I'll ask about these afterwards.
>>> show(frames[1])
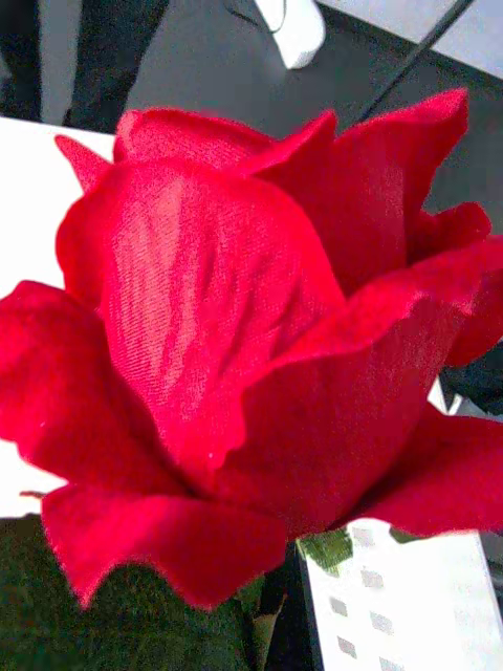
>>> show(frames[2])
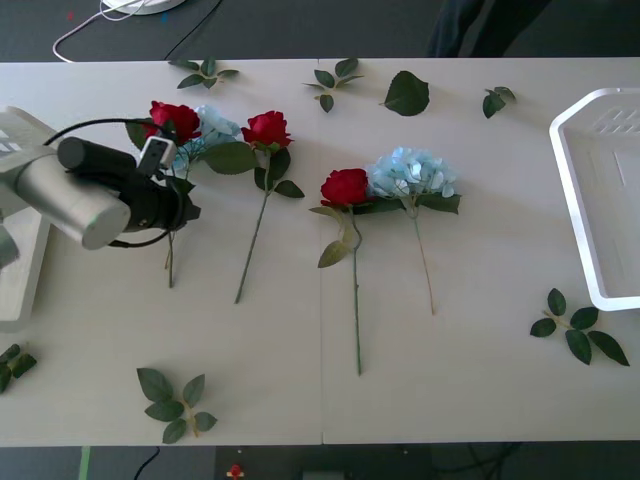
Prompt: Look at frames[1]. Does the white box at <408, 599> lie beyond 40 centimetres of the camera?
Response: no

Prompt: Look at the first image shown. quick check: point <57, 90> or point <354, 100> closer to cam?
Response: point <57, 90>

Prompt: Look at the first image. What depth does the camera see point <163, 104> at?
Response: roughly 134 centimetres

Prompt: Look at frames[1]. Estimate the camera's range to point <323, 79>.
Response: roughly 171 centimetres

